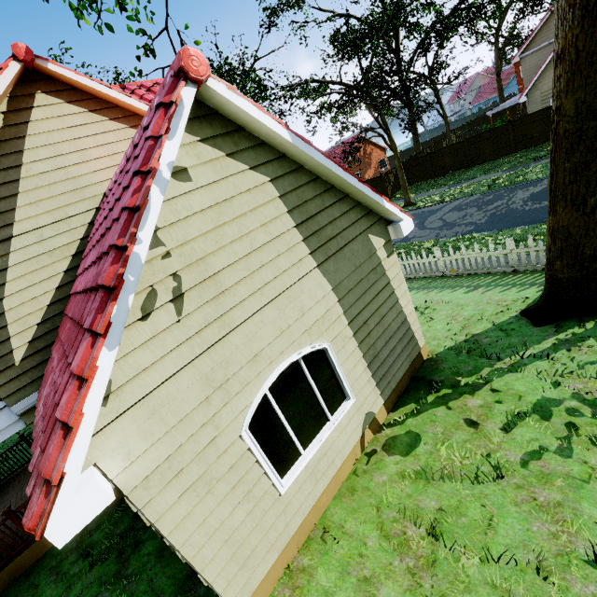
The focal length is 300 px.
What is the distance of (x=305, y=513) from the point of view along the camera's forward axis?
15.5 feet

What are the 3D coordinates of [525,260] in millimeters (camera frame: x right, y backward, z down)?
(6694, -8797, -1113)

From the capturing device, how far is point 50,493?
8.43ft

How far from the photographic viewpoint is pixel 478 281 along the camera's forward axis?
9484mm

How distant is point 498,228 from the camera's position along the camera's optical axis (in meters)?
12.8

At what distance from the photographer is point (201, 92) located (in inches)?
141

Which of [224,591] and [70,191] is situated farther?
[70,191]

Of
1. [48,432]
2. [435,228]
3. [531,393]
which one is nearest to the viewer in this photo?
[48,432]

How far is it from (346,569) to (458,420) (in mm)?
3031

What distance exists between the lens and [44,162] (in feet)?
21.5

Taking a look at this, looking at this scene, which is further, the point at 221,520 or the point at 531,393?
the point at 531,393

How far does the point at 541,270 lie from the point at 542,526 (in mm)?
7329

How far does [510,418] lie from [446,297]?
487cm

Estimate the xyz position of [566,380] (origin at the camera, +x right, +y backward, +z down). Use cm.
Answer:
(474, -527, 144)

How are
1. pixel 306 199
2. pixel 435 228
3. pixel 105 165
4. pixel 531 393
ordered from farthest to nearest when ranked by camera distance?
1. pixel 435 228
2. pixel 105 165
3. pixel 531 393
4. pixel 306 199

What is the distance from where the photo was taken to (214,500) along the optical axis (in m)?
3.76

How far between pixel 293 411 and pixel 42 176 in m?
7.32

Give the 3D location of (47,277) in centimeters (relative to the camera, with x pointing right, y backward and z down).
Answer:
(-553, -657, -46)

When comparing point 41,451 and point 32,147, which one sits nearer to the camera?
point 41,451

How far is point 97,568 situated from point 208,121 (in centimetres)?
845

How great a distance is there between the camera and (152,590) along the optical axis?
5.11 m

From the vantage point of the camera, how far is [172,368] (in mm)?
3463

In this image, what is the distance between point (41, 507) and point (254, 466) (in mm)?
2308
